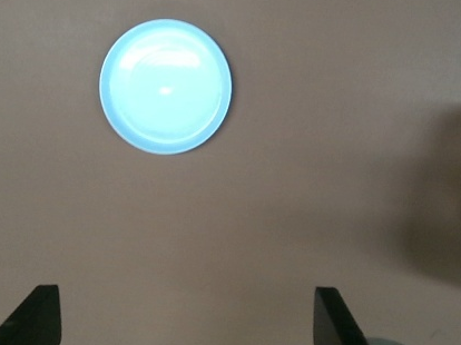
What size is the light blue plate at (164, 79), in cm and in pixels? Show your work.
True size ≈ 18.7 cm
Opposite edges: (165, 19), (165, 154)
Size in the image = 154 - 19 = 135 px
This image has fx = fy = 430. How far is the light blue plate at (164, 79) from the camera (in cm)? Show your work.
Distance = focal length × true size / size in the image = 430 × 18.7 / 135 = 59.6 cm
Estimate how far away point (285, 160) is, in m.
0.621
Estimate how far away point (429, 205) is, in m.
0.615
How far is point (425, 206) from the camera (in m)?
0.616
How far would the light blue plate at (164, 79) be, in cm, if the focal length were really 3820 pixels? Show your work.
Distance = focal length × true size / size in the image = 3820 × 18.7 / 135 = 529.1 cm
